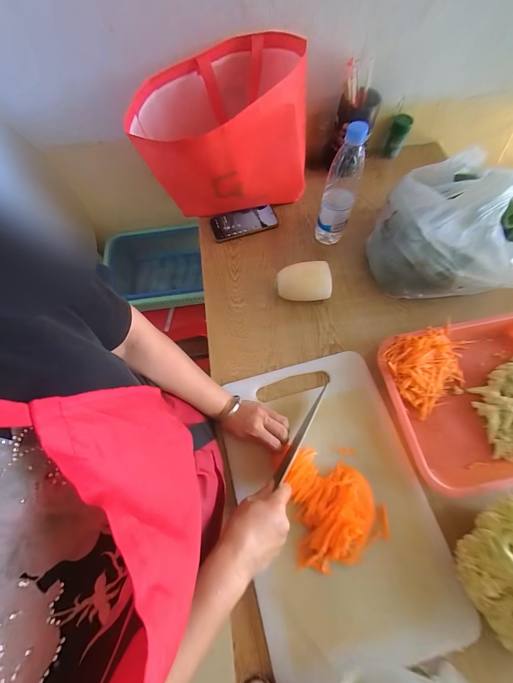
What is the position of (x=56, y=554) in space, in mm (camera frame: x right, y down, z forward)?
(-110, 117, 141)

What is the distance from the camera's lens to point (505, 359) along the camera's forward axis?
495mm

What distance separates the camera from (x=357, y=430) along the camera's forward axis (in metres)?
0.457

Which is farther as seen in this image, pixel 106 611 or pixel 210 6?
pixel 210 6

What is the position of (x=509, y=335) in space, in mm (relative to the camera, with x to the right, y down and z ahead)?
(495, -12, 504)

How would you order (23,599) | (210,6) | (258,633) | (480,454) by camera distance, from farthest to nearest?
(210,6)
(480,454)
(258,633)
(23,599)

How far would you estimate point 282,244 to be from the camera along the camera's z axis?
63.1 centimetres

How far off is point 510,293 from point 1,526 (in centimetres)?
135.8

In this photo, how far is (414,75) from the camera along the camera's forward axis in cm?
67.4

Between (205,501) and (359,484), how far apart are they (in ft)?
0.813

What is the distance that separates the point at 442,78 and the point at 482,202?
0.636 m

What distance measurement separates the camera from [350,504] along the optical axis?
1.261ft

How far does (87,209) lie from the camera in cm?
109.0

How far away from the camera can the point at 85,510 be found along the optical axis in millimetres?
153

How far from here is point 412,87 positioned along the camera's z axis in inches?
27.83

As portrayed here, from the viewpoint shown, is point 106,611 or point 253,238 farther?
point 253,238

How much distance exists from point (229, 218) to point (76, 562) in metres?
0.695

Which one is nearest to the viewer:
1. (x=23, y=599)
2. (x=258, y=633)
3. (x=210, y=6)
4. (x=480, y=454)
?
(x=23, y=599)

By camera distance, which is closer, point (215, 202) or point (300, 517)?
point (300, 517)

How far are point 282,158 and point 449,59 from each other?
52.5 centimetres

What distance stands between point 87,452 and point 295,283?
1.476 ft

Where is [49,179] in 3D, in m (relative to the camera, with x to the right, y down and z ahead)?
(-0.808, -0.631, 1.001)

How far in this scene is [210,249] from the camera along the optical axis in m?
0.615
